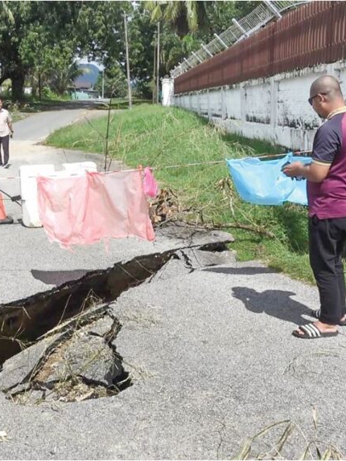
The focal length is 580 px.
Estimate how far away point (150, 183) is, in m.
5.770
